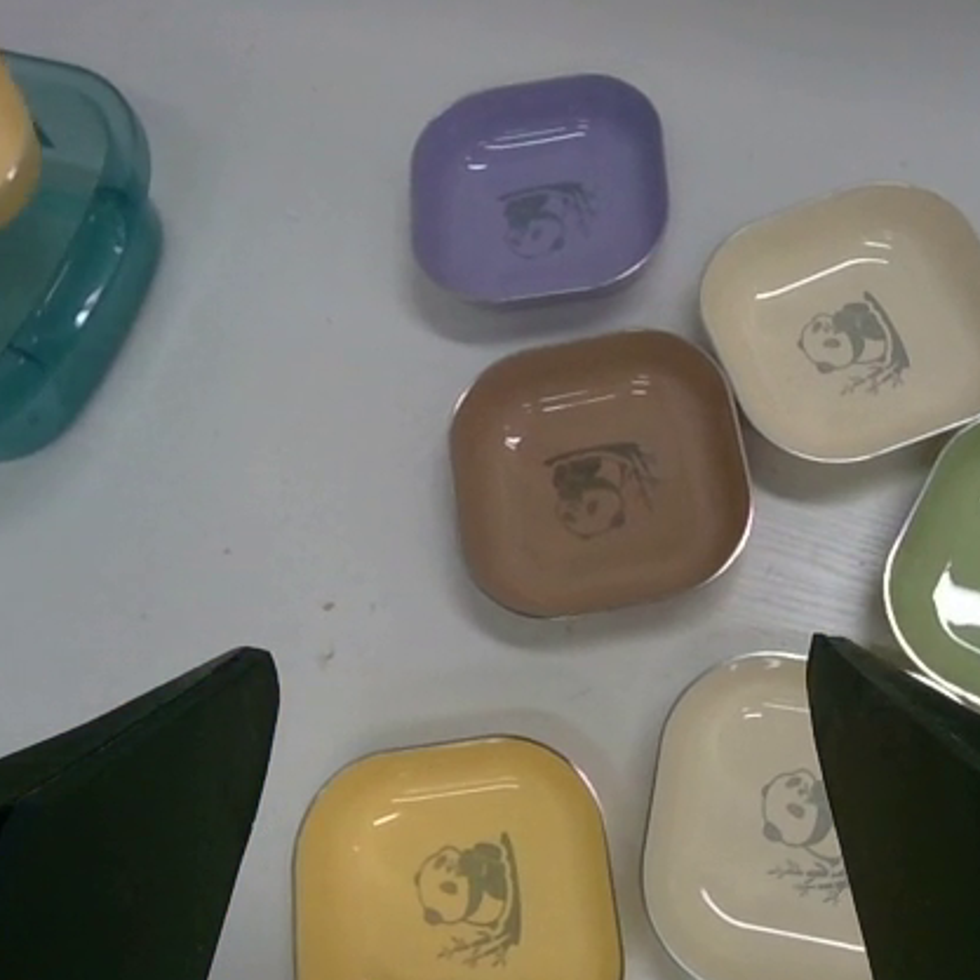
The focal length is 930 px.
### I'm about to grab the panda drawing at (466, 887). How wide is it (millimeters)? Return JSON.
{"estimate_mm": 45}

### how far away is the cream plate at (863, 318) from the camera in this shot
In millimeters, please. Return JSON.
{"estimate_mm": 491}

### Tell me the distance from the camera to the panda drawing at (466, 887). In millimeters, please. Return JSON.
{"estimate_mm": 423}

